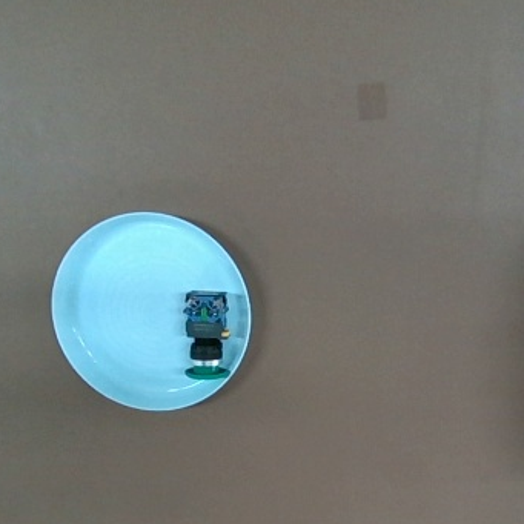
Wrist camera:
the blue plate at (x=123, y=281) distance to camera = 55.6 cm
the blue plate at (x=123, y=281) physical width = 18.3 cm
